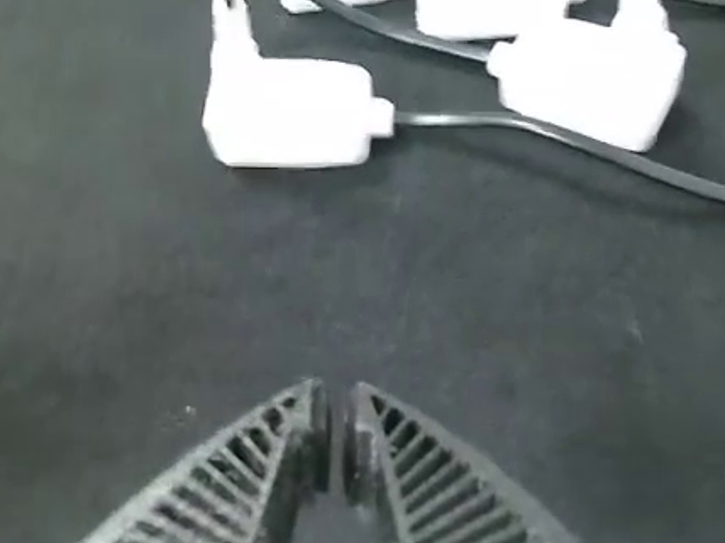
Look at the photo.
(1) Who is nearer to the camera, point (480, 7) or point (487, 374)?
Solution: point (487, 374)
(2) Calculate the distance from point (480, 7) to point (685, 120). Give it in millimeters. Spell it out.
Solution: seventy-five millimetres
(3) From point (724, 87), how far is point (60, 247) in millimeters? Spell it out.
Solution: two hundred twelve millimetres
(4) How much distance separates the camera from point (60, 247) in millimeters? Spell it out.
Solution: two hundred forty-one millimetres
